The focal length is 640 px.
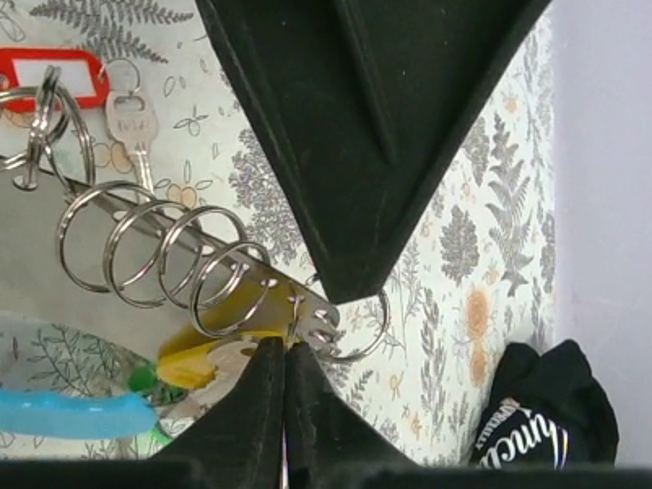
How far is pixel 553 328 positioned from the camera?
63.4 centimetres

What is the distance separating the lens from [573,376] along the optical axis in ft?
1.748

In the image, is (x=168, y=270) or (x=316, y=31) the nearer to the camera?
(x=316, y=31)

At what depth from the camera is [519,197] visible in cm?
57.4

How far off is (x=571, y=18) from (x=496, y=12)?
62.7 centimetres

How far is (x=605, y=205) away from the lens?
64.7 cm

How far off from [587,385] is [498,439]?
12.6 centimetres

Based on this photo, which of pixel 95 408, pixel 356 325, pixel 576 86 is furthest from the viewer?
pixel 576 86

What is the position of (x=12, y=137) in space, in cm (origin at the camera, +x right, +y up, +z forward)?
(-10.9, 3.7, 21.6)

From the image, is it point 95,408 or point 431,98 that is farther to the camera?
point 95,408

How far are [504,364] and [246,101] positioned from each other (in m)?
0.451

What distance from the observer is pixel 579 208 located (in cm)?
66.2

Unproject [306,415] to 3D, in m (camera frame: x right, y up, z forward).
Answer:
(-0.003, -0.026, 0.097)

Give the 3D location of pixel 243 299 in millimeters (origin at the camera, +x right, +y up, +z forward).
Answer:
(-22, -15, 167)

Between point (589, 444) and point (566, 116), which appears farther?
point (566, 116)

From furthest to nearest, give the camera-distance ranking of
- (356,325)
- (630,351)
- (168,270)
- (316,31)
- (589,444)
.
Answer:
(630,351) > (589,444) > (356,325) > (168,270) > (316,31)

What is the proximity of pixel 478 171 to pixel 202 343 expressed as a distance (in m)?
0.379

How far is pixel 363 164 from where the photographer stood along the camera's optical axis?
0.132 metres

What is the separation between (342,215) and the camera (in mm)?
137

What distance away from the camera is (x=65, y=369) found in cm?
22.7

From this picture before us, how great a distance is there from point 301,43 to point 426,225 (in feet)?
1.080

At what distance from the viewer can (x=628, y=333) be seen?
2.060 feet

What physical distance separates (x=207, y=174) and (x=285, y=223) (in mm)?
56
